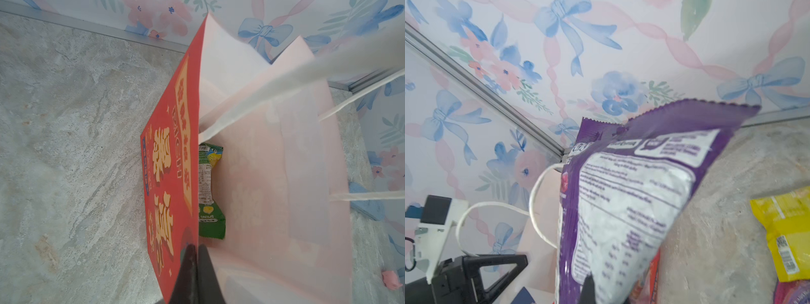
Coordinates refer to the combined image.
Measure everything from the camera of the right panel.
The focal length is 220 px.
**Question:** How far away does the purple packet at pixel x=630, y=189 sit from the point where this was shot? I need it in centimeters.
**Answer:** ~7.2cm

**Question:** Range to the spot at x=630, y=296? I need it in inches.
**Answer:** ~3.0in

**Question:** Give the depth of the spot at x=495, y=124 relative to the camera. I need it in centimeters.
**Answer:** ~73.8cm

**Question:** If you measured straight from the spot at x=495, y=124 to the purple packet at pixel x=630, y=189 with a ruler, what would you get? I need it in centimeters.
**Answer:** ~77.7cm

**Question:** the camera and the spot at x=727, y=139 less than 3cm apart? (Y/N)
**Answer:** N

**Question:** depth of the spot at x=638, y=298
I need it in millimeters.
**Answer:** ~74mm

